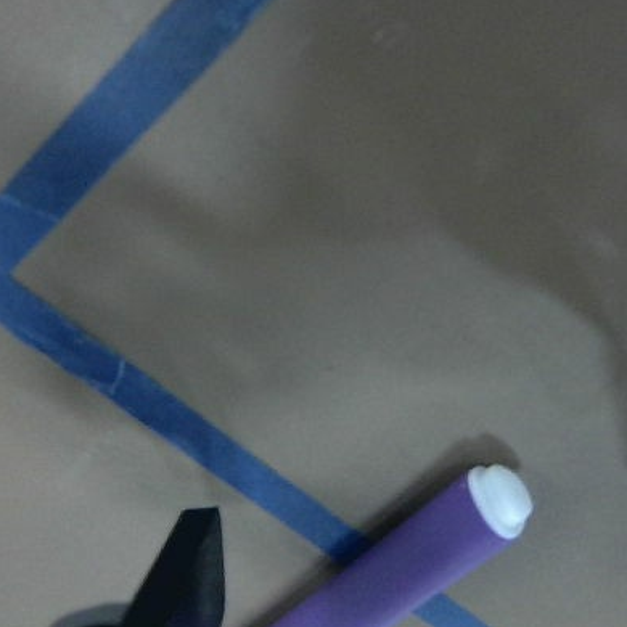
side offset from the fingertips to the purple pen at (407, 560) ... 0.8 centimetres to the left
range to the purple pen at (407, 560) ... 15.3 centimetres
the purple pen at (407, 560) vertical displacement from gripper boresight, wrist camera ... 0.5 centimetres down
